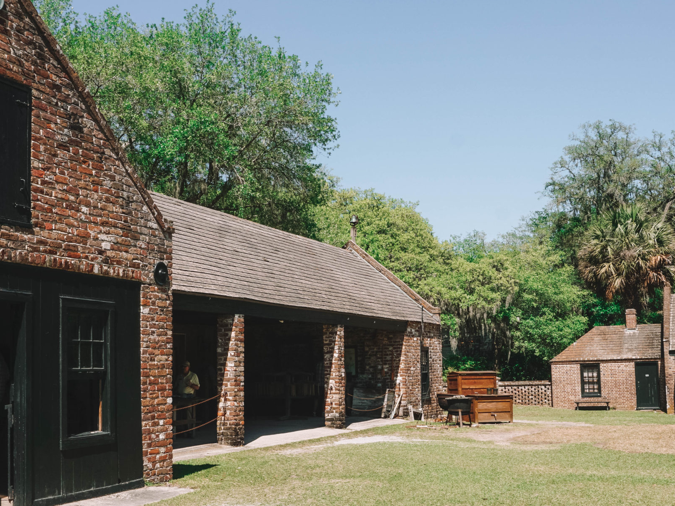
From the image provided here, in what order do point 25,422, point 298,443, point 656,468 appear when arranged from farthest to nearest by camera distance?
point 298,443, point 656,468, point 25,422

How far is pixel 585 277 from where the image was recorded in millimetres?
37249

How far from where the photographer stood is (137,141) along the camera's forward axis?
110ft

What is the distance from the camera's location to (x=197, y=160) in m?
33.5

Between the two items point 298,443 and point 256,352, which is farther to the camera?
point 256,352

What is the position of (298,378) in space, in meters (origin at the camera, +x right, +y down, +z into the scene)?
(-1.29, 4.18, 22.61)

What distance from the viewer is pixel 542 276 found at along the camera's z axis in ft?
119

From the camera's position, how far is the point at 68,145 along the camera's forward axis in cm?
935

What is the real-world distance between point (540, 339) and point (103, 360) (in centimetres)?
2927

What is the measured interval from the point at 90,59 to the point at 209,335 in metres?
17.2

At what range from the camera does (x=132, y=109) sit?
3251 cm

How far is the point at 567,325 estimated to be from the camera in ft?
115

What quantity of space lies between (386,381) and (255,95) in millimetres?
17845

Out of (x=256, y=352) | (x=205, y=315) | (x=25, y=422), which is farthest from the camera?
(x=256, y=352)

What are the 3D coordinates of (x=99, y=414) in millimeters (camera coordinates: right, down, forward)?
(-3241, 2224, 9543)

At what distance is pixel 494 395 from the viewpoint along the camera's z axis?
22.7 m

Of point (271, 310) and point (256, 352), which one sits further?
point (256, 352)

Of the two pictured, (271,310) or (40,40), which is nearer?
(40,40)

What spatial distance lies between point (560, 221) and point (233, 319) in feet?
130

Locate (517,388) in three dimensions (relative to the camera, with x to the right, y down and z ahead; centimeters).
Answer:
(892, 673, 3275)

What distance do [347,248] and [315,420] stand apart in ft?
26.1

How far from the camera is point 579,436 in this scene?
17.4m

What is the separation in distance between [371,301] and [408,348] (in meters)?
2.43
